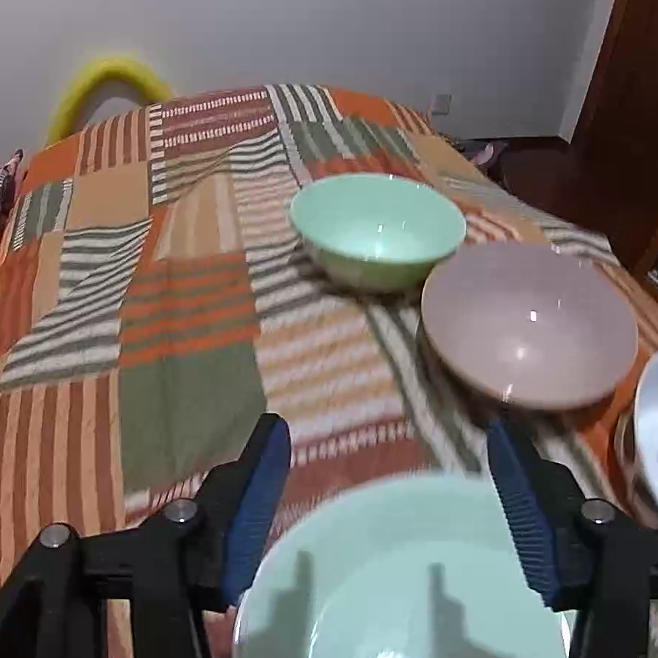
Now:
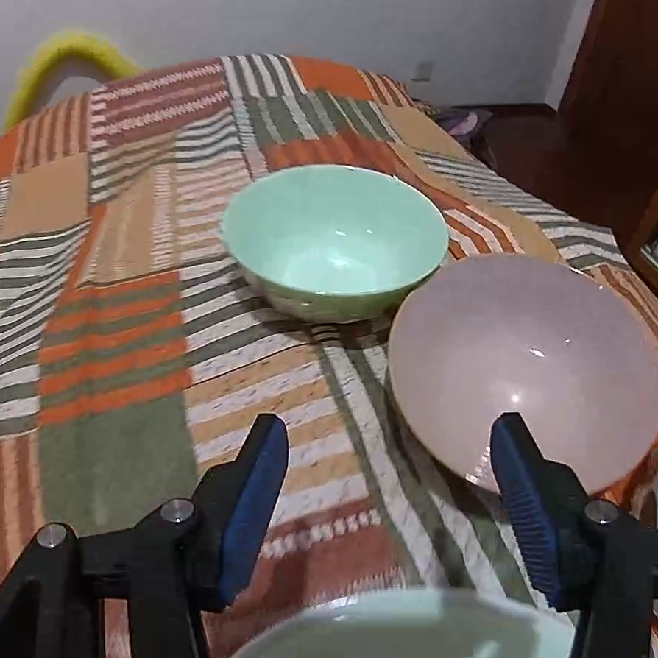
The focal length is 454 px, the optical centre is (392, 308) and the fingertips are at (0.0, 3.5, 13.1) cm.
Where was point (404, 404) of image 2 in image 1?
[435, 340]
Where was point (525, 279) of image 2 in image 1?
[525, 259]
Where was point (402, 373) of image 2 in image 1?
[432, 319]
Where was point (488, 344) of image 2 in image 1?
[498, 309]
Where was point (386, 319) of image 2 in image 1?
[416, 291]
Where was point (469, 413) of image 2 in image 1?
[485, 361]
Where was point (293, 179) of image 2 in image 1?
[339, 183]
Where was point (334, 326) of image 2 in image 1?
[376, 295]
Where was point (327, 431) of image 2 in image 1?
[372, 364]
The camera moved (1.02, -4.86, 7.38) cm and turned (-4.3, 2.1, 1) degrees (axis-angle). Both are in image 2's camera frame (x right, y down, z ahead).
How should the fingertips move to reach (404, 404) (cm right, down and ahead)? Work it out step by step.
Same point in image 1: (435, 340)
Lens distortion: small
With the camera's turn undone = (435, 340) rotated by (4.3, -2.1, -1) degrees = (418, 305)
Disparity in y = 305 - 404 = -99 px
Pixels from centre = 305 - 308 = -3 px
Depth = (focal length * move down - pixels from centre * move ahead) / disparity = (454 * (-4.86) - (-3) * 7.38) / (-99) = (-2206.44 - (-22.14)) / (-99) = -2184.3 / (-99) = 22.1 cm
Right of the camera = (x - centre x) * depth / focal length = (404 - 392) * 22.1 / 454 = 0.6 cm
Down from the camera = (y - centre y) * depth / focal length = (404 - 308) * 22.1 / 454 = 4.7 cm
Offset = (right, down, depth) - fingertips = (0.6, 4.7, 22.1) - (0.0, 3.5, 13.1) = (0.6, 1.2, 9.0) cm
Between the fingers? no
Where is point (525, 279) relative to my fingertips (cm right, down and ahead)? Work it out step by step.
Same point in image 1: (525, 259)
Lens distortion: small
With the camera's turn undone = (525, 259) rotated by (4.3, -2.1, -1) degrees = (507, 223)
Disparity in y = 223 - 279 = -56 px
Pixels from centre = 223 - 308 = -85 px
Depth = (focal length * move down - pixels from centre * move ahead) / disparity = (454 * (-4.86) - (-85) * 7.38) / (-56) = (-2206.44 - (-627.3)) / (-56) = -1579.14 / (-56) = 28.2 cm
Right of the camera: about 8.6 cm
Down from the camera: about -1.9 cm
Offset = (right, down, depth) - fingertips = (8.6, -1.9, 28.2) - (0.0, 3.5, 13.1) = (8.6, -5.4, 15.1) cm
Between the fingers? no
